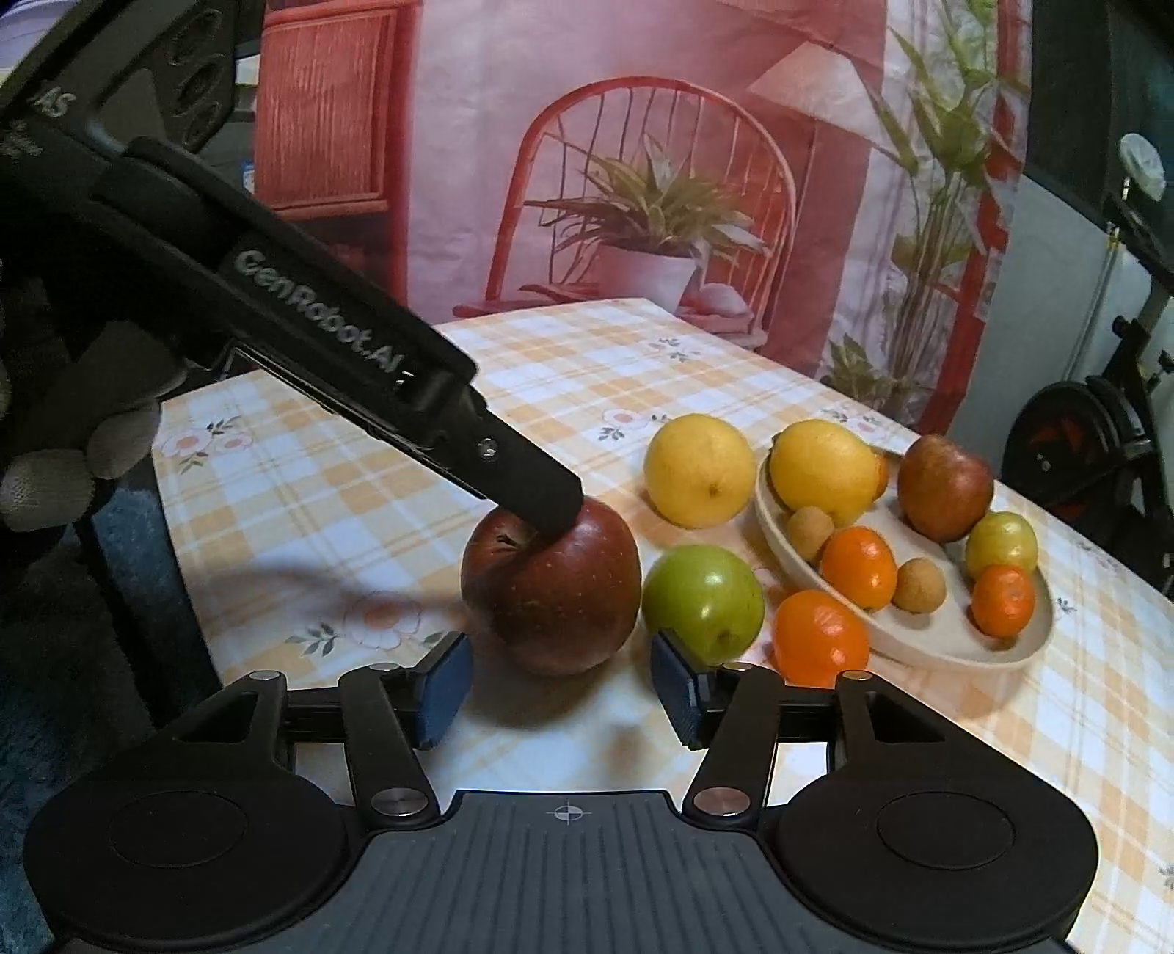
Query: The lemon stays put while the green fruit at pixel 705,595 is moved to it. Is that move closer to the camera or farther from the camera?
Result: farther
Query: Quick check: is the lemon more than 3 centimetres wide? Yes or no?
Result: yes
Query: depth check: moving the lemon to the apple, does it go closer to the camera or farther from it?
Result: closer
